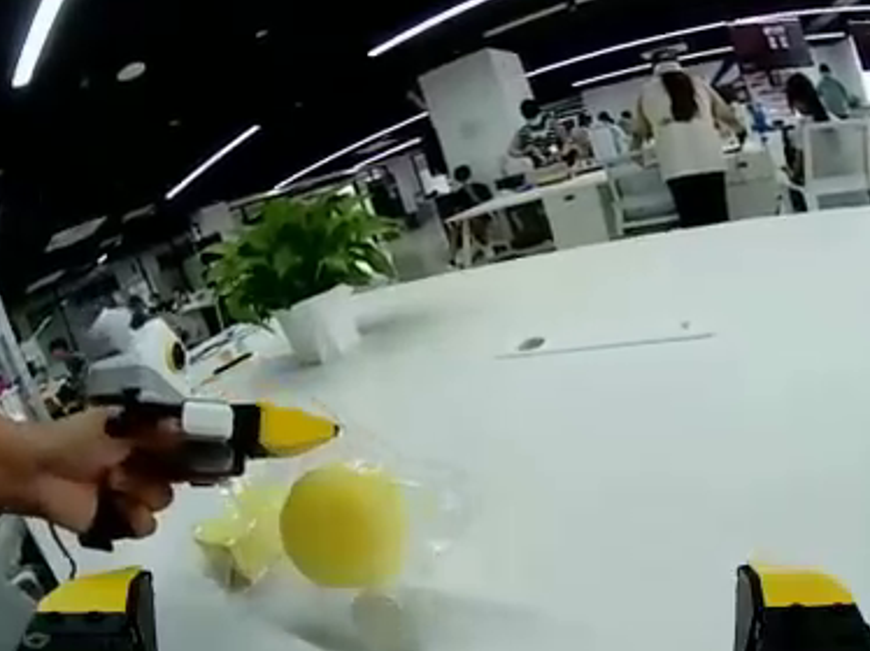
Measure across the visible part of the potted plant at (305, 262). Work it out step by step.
Actual size ≈ 26.4 cm
Edge pixels: (272, 318), (345, 199)
Size in pixels = √((345 − 272)² + (318 − 199)²) = 140 px
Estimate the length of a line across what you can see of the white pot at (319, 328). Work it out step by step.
Actual size ≈ 13.1 cm
Edge pixels: (290, 341), (353, 316)
Size in pixels = √((353 − 290)² + (341 − 316)²) = 68 px
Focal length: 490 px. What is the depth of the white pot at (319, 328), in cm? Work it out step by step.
Depth = focal length × actual size / size in pixels = 490 × 13.1 / 68 = 94.4 cm
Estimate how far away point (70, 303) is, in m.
4.680
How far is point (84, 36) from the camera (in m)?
1.955
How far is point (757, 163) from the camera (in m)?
2.325
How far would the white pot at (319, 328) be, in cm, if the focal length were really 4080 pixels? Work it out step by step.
Depth = focal length × actual size / size in pixels = 4080 × 13.1 / 68 = 786.0 cm
